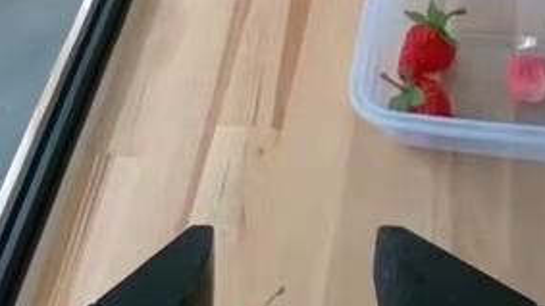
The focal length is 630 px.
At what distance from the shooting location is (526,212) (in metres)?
0.333

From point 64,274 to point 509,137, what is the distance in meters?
0.263

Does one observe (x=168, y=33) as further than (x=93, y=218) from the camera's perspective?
Yes

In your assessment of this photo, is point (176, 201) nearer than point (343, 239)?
No

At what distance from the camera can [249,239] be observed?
1.175 feet

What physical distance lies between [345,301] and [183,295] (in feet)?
0.865

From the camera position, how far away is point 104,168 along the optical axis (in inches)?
15.87

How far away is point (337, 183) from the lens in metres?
0.364

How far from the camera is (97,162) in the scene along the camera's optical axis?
0.406 m

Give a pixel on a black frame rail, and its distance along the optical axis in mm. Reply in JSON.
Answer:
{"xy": [43, 145], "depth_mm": 411}

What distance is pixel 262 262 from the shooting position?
1.148 ft

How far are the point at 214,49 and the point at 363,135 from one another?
0.415ft

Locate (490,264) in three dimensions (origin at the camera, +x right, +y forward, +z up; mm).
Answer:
(111, 323, -57)

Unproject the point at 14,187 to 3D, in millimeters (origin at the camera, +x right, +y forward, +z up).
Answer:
(-166, 395, -22)

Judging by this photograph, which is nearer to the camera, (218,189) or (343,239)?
(343,239)

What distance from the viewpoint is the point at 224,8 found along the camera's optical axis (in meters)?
0.449

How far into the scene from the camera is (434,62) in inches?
14.73

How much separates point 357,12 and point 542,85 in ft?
0.420
